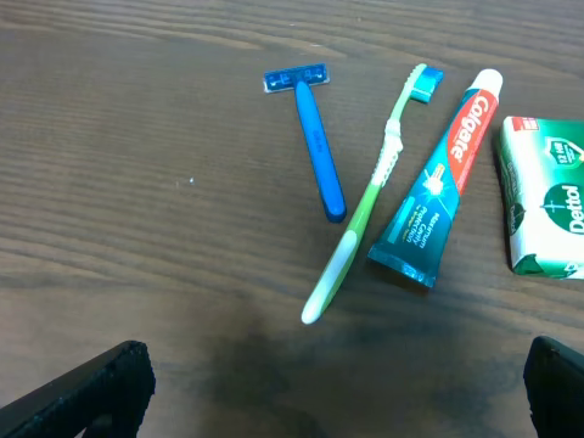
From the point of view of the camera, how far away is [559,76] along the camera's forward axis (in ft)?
0.825

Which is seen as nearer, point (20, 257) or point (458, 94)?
point (20, 257)

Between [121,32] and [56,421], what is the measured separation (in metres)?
0.302

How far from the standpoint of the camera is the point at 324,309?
0.186 meters

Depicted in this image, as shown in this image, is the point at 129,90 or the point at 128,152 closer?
the point at 128,152

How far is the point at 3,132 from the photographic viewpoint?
259 mm

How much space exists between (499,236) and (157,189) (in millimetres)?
187

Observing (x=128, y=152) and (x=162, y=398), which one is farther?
(x=128, y=152)

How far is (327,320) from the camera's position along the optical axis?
0.603 feet

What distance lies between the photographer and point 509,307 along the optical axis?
0.179m

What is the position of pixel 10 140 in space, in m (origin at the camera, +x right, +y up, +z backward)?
(-0.170, 0.048, -0.255)

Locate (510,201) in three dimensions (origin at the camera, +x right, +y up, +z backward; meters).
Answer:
(0.111, 0.009, -0.191)

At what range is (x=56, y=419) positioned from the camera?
0.068m

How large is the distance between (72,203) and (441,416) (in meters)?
0.215

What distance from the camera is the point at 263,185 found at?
0.736ft

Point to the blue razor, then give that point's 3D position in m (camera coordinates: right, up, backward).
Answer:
(316, 127), at (0.015, 0.053, -0.228)

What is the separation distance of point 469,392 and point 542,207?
0.090 metres

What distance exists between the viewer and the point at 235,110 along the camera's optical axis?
0.255 m
